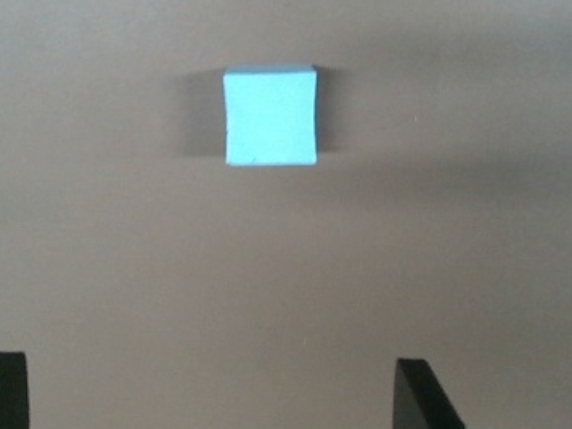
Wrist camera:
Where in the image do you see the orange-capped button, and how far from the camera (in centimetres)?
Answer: I don't see any orange-capped button in this image.
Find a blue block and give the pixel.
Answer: (269, 116)
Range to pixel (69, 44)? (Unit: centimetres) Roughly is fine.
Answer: Approximately 44 cm.
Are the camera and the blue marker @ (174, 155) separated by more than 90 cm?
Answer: I can't answer that: there isn't a blue marker in the photo.
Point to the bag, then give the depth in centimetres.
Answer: I can't find the bag in this picture.
